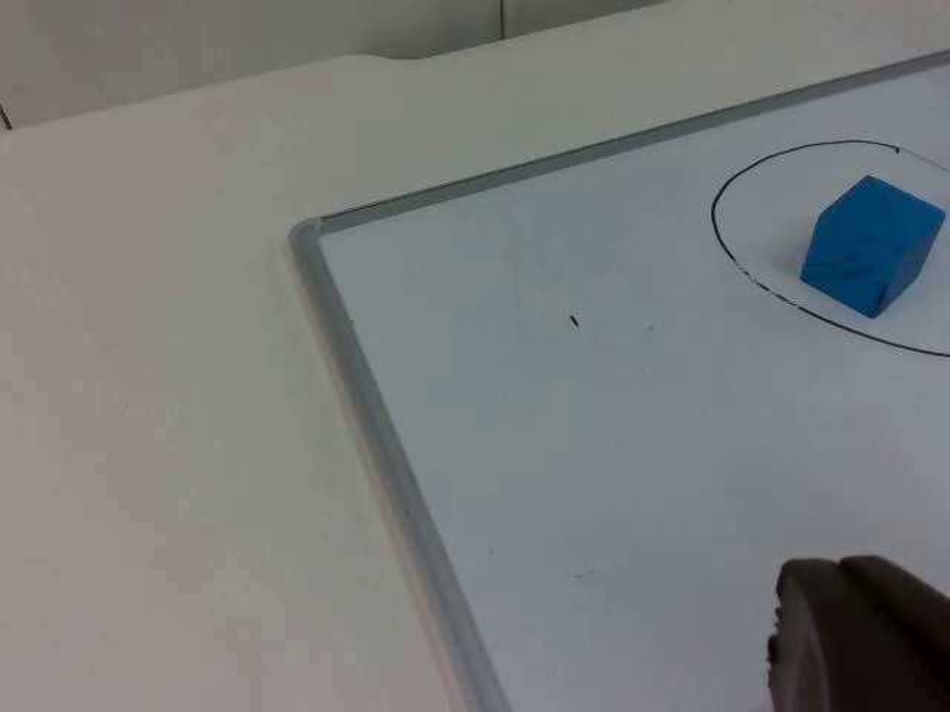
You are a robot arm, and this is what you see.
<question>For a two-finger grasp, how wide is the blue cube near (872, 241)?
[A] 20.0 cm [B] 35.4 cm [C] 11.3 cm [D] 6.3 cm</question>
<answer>[D]</answer>
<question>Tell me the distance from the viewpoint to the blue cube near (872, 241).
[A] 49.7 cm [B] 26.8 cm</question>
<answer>[A]</answer>
